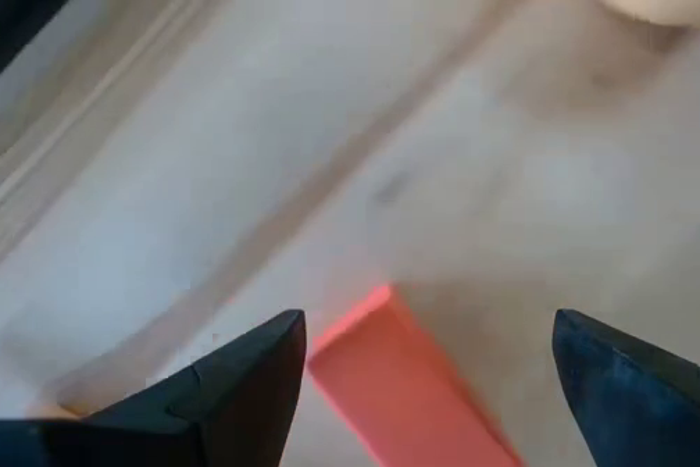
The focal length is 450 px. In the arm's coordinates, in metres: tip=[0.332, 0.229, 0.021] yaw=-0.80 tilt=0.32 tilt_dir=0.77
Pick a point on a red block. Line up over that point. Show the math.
Red block: at (382, 370)
Where the gripper would land: (426, 312)
Gap right in the image ≈ -0.012 m
Gap up in the image ≈ -0.016 m
Image right, in the arm's axes = (cos(yaw), sin(yaw)) = (cos(-0.80), sin(-0.80)) = (0.697, -0.717)
Image up, in the arm's axes = (-sin(yaw), cos(yaw)) = (0.717, 0.697)
Move = gap right × image right + gap up × image up = -0.012 × (0.697, -0.717) + (-0.016) × (0.717, 0.697) = (-0.020, -0.003) m
Target = tip + move = (0.332, 0.229) + (-0.020, -0.003) = (0.312, 0.226) m
Length of the move = √((-0.020)² + (-0.003)²) = 0.02022 m
Lined up to begin with (within 0.02 m)? 0.02022 ≥ 0.02, so no
